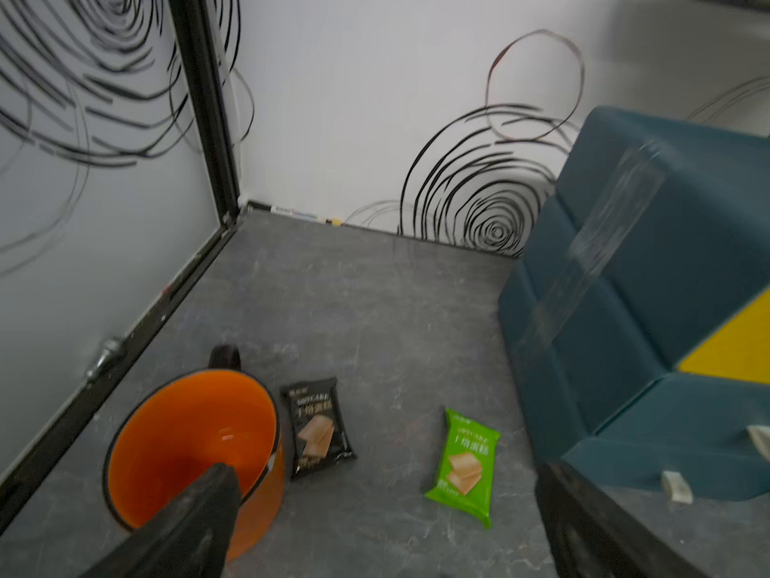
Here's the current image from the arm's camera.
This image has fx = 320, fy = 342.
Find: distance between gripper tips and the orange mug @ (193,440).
0.198 m
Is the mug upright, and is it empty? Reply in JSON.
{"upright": true, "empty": true}
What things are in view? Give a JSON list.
["orange mug", "black packet", "green packet", "blue drawer unit", "gripper fingers"]
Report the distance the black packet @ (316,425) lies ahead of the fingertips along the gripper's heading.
0.130 m
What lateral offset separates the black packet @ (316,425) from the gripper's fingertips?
left: 0.057 m
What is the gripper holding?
Nothing
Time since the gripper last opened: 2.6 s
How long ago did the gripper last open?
2.6 s
